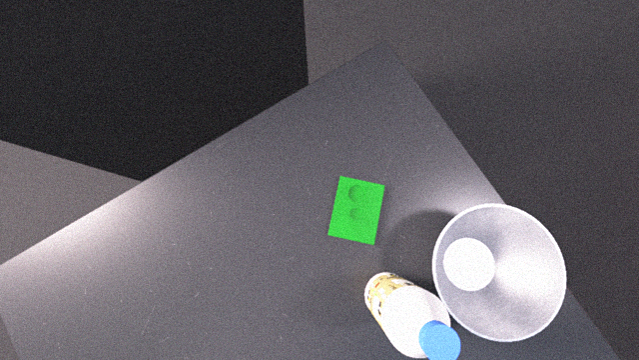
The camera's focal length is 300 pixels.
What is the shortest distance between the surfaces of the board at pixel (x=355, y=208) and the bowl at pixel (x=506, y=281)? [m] 0.083
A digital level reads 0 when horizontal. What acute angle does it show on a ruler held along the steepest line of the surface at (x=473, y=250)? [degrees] 0
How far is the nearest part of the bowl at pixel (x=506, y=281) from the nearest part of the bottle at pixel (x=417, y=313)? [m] 0.014
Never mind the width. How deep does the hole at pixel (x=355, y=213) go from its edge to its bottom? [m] 0.003
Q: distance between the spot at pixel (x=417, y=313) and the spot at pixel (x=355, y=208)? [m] 0.196
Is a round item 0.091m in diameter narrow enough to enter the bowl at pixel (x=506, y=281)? Yes
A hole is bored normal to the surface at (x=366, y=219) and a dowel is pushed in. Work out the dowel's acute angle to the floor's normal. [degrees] 2
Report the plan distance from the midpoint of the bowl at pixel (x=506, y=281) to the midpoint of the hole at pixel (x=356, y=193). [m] 0.190
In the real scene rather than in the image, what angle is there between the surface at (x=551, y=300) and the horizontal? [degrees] 72
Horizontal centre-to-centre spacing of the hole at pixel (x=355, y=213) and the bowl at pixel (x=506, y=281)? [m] 0.177
